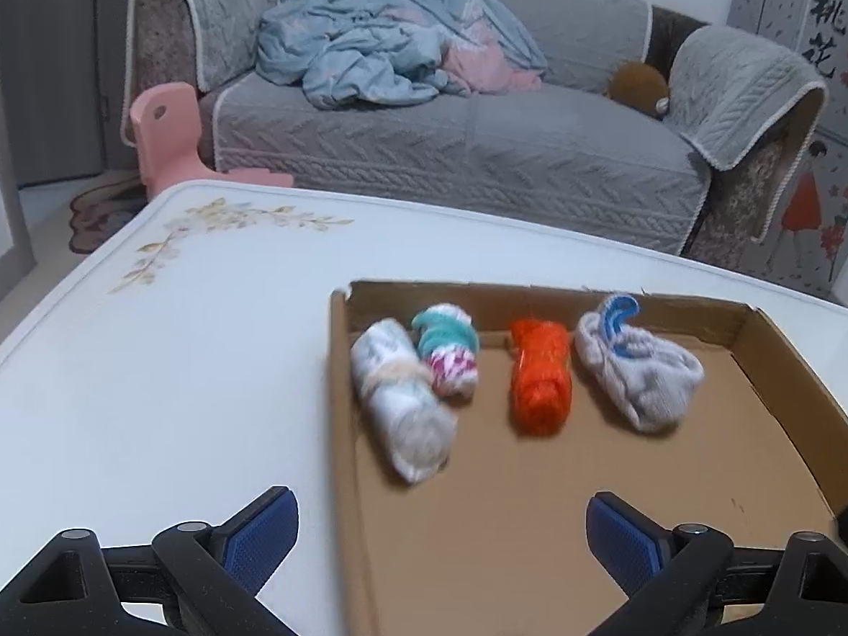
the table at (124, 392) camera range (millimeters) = 299
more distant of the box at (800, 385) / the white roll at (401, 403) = box
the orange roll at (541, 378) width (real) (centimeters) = 4
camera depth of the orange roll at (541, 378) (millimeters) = 301
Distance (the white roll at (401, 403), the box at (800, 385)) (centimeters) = 29
